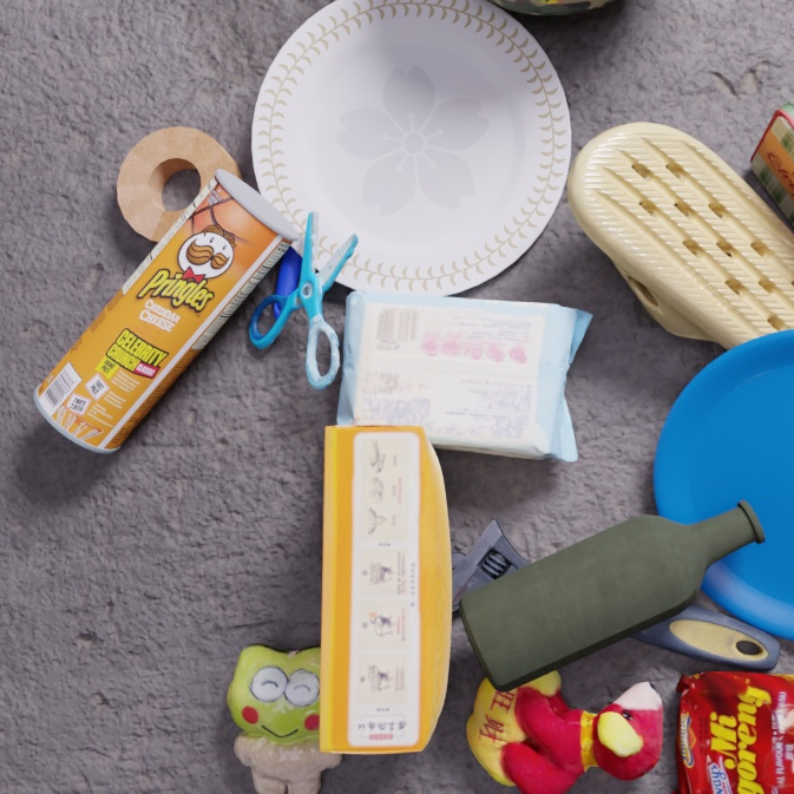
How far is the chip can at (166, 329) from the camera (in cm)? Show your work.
Edge pixels: (263, 198), (61, 434)
True size parallel to the image plane ≈ 22.9 cm
Size in pixels = sqrt((263 - 61)^2 + (434 - 198)^2) = 311 px
Focal length ≈ 1080 px
Distance = focal length * true size / size in pixels = 1080 * 22.9 / 311 = 79.5 cm
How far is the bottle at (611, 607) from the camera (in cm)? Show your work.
Edge pixels: (470, 645), (760, 522)
True size parallel to the image plane ≈ 21.2 cm
Size in pixels = sqrt((760 - 470)^2 + (645 - 522)^2) = 315 px
Distance = focal length * true size / size in pixels = 1080 * 21.2 / 315 = 72.7 cm
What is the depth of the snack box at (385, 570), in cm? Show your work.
Edge pixels: (389, 427), (385, 753)
True size parallel to the image plane ≈ 21.5 cm
Size in pixels = sqrt((389 - 385)^2 + (753 - 427)^2) = 326 px
Distance = focal length * true size / size in pixels = 1080 * 21.5 / 326 = 71.2 cm
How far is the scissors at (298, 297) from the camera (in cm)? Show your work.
Edge pixels: (315, 219), (249, 337)
True size parallel to the image plane ≈ 10.0 cm
Size in pixels = sqrt((315 - 249)^2 + (337 - 219)^2) = 135 px
Distance = focal length * true size / size in pixels = 1080 * 10.0 / 135 = 80.0 cm
